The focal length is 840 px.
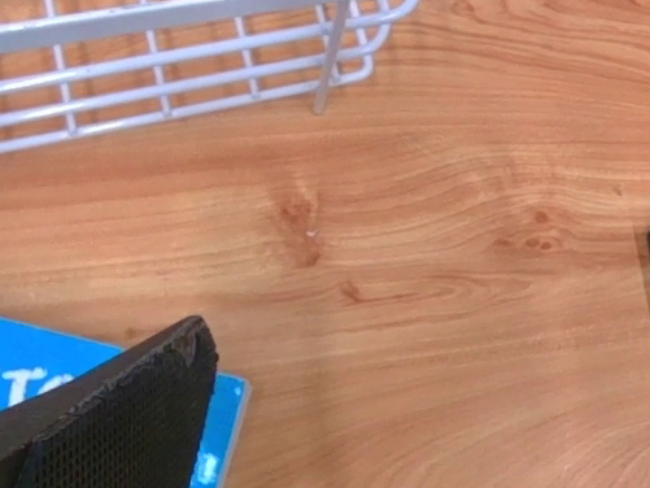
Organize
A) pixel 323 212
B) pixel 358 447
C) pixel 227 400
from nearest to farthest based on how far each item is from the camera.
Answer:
pixel 227 400 → pixel 358 447 → pixel 323 212

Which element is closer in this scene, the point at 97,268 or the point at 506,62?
the point at 97,268

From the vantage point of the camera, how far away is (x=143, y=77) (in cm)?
32.7

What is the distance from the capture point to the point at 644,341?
0.304 meters

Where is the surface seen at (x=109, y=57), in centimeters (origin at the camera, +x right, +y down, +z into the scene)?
(-7.8, -6.9, 32.8)

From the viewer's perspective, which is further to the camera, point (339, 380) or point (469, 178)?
point (469, 178)

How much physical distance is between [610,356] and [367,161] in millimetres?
117

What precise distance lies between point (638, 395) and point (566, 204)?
0.077m

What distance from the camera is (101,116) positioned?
1.059 feet

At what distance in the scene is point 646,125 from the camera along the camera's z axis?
12.88 inches

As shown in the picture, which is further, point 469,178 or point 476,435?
point 469,178

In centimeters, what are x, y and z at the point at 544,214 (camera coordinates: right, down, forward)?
(8.5, -1.1, 31.6)

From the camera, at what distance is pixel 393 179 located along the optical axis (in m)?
0.319

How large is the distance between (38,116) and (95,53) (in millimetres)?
38

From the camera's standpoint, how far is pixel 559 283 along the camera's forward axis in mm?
309

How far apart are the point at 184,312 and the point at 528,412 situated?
0.126 m

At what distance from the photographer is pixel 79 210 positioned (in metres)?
0.312

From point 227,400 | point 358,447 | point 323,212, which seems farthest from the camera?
point 323,212

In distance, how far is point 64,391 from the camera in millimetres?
115

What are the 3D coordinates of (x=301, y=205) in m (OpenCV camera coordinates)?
(-0.007, -0.014, 0.315)

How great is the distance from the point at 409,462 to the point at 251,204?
0.355 feet

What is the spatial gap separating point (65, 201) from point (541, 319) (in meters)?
0.175

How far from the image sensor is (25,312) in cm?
30.3
